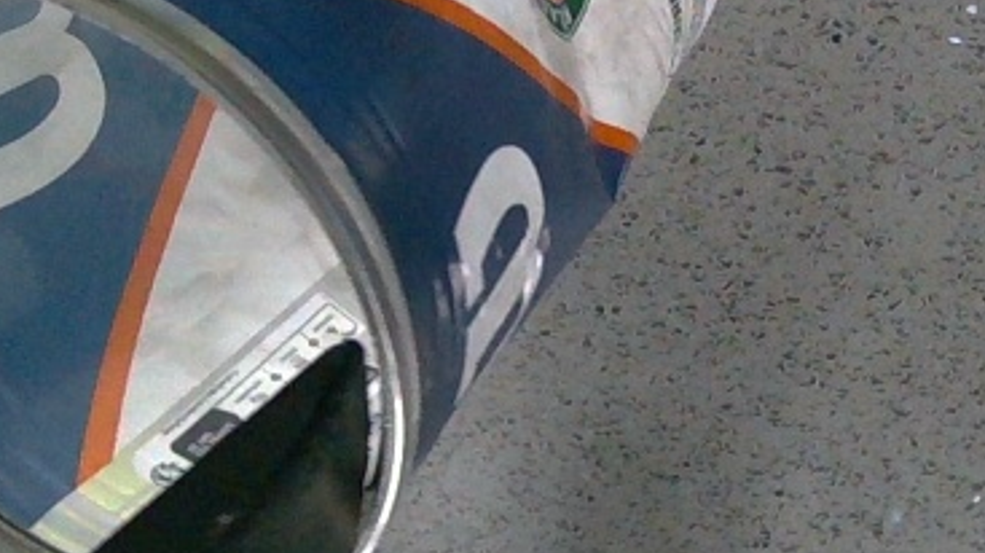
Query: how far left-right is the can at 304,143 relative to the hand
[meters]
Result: Best guess: 0.037 meters to the left.
